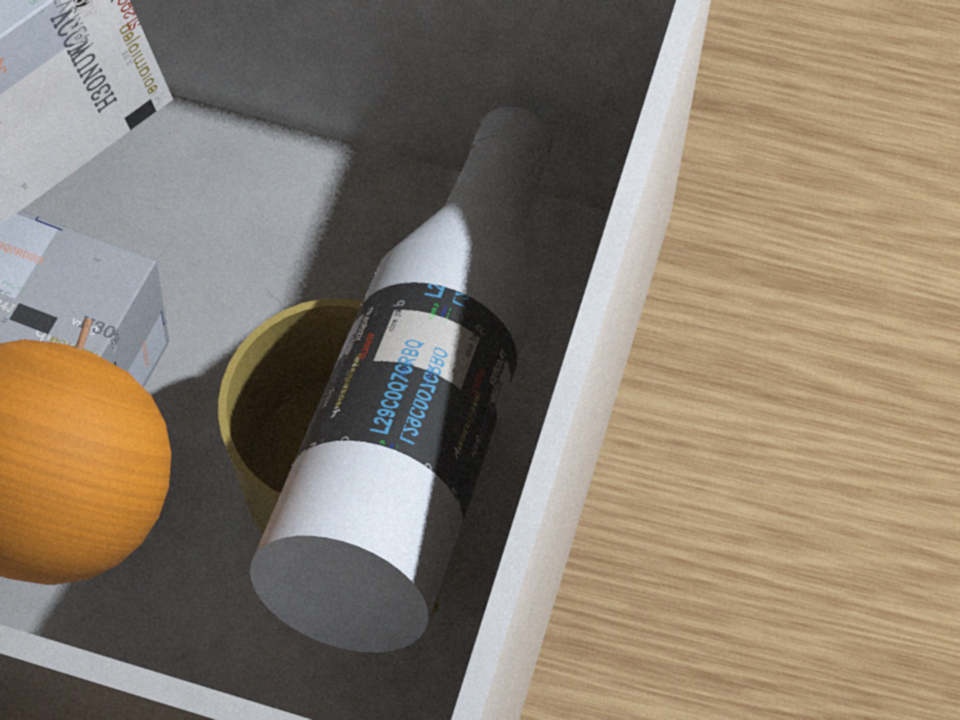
Work out which of the point at <727, 533> and the bottle @ <409, 410> is closer to the camera. The bottle @ <409, 410>
What depth does the camera see the point at <492, 596> at? Roughly is fine. 580 mm
Please compute the straight-line distance between the point at <123, 196> and the bottle @ <409, 410>. Roughly is fine. 265 mm
Less than 1000 mm from the camera: is that where the point at <385, 457> is? Yes
